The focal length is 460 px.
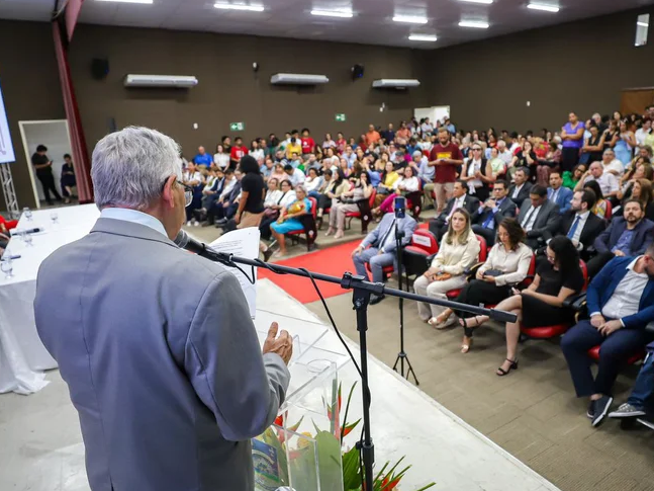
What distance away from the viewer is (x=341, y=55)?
14.1 meters

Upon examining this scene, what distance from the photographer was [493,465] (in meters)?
2.02

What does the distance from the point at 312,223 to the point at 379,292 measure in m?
5.45

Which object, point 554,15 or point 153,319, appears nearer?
point 153,319

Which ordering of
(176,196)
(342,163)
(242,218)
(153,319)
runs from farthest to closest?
1. (342,163)
2. (242,218)
3. (176,196)
4. (153,319)

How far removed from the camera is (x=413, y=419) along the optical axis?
235 centimetres

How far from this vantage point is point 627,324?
2748mm

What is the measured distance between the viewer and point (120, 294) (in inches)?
34.7

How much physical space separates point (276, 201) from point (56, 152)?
7.20 meters

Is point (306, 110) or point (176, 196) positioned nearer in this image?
point (176, 196)

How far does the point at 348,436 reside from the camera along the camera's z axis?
2.22 metres

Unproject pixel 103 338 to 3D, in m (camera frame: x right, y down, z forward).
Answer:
(-0.42, 0.18, 0.90)

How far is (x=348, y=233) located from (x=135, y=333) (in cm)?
681

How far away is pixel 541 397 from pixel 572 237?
2083mm

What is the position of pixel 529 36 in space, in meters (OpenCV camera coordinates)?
(5.54, -5.68, 12.53)

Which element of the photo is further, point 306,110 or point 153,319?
point 306,110

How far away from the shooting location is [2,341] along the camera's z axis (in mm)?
2945

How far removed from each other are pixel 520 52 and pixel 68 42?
36.3 ft

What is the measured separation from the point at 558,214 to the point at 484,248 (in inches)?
43.2

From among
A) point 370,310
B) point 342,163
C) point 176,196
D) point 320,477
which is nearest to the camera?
point 176,196

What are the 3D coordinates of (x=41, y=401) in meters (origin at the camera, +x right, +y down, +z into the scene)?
(-1.70, 0.94, 2.86)

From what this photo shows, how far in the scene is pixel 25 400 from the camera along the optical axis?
114 inches

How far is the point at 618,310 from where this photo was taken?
2924 mm
